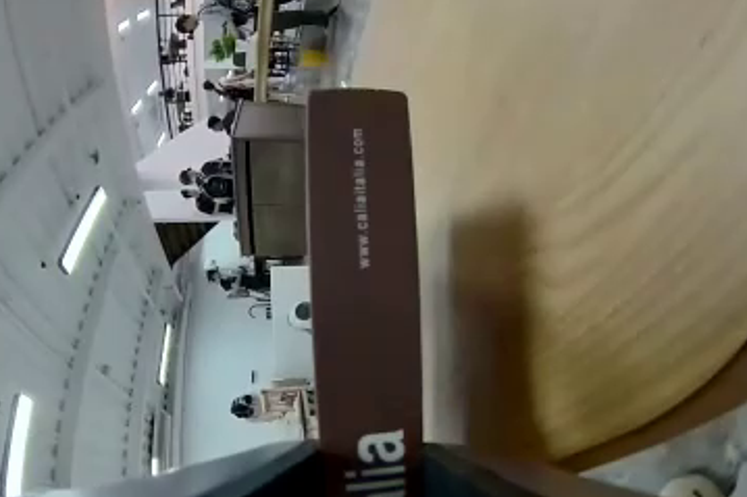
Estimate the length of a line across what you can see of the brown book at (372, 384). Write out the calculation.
Real size ≈ 3.1 cm
Opposite edges: (314, 387), (418, 382)
Size in the image = sqrt((418 - 314)^2 + (387 - 382)^2) = 104 px
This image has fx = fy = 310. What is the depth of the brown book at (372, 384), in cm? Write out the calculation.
Distance from the camera = focal length * real size / size in the image = 310 * 3.1 / 104 = 9.2 cm
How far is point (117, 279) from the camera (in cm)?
302.7
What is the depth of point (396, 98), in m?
0.096
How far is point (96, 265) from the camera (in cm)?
264.2
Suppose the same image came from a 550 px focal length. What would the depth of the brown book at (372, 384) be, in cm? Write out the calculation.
Distance from the camera = focal length * real size / size in the image = 550 * 3.1 / 104 = 16.4 cm
